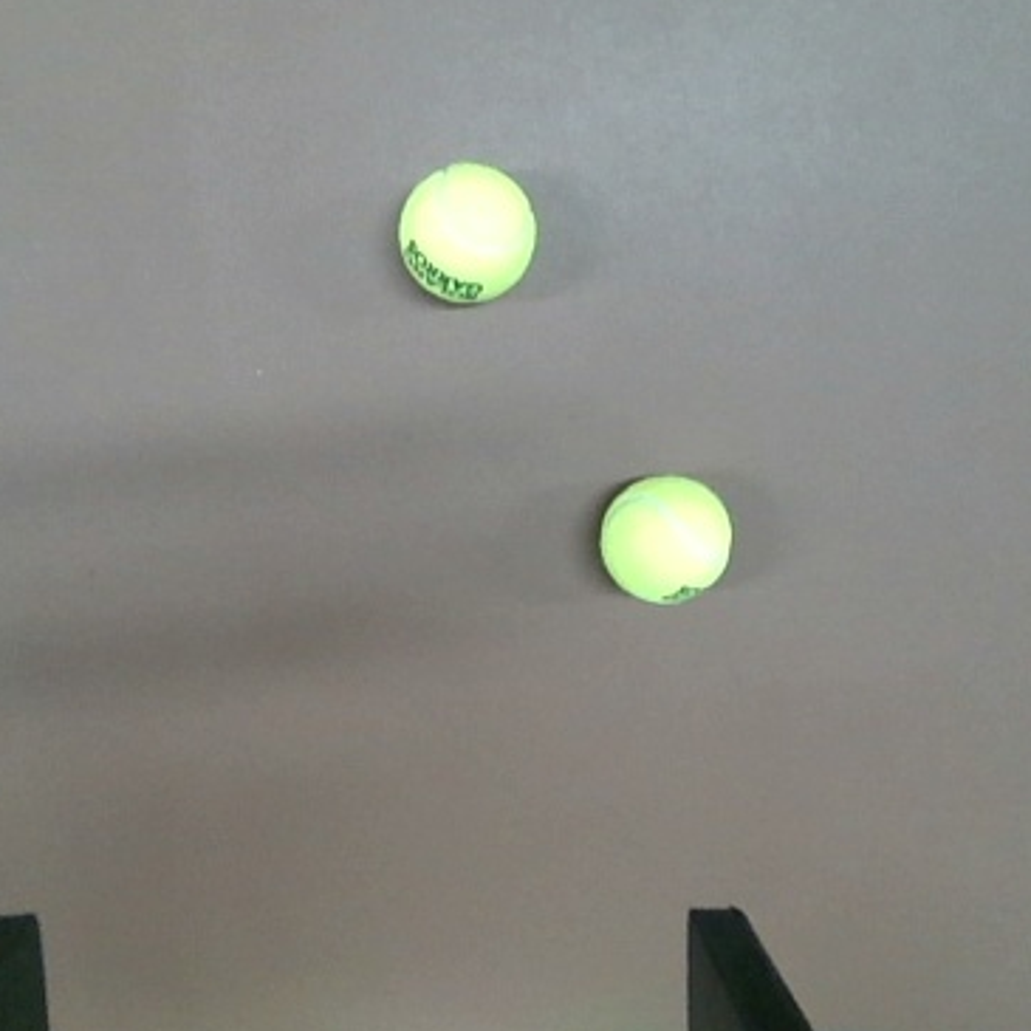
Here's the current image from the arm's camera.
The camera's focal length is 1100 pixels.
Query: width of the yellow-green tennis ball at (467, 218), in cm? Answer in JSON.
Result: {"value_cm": 6.6}
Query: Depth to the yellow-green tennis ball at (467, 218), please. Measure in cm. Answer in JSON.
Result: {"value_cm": 52.1}
